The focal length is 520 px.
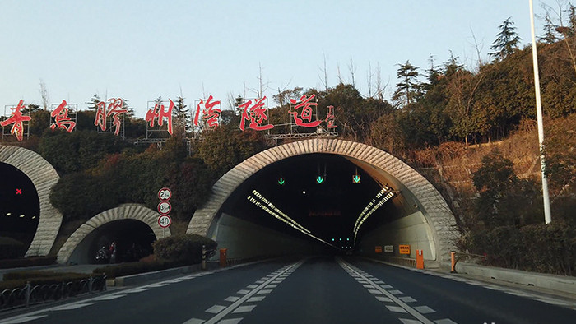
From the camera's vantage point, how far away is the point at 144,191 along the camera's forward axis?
4122 centimetres

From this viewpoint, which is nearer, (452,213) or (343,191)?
(452,213)

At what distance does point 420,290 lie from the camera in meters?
16.2

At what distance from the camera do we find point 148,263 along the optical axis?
24.4 m

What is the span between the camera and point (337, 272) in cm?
2894

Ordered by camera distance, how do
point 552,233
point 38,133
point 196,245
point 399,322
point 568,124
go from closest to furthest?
point 399,322
point 552,233
point 568,124
point 196,245
point 38,133

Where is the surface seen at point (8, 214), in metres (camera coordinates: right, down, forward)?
(-27.48, 5.14, 51.25)

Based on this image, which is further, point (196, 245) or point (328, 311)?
point (196, 245)

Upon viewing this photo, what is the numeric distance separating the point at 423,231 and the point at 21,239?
3884cm

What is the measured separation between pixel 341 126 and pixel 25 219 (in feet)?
116

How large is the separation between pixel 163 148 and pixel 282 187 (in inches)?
502

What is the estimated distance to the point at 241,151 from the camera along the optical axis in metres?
44.7

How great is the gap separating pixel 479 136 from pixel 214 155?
23084 millimetres

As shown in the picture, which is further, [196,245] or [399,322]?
[196,245]

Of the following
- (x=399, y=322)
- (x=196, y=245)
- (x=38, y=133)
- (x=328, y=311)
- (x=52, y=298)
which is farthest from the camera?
(x=38, y=133)

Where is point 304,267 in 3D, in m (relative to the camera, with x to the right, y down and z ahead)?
(1.17, 7.31, 36.03)

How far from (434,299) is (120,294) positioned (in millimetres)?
9213

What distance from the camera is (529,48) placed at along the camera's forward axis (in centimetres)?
4466

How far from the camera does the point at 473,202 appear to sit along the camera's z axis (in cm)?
3491

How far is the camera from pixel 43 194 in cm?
4181

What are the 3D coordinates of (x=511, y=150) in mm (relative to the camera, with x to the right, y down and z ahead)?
(16603, -887, 38719)

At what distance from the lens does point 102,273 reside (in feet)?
60.5

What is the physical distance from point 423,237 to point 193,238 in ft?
58.0
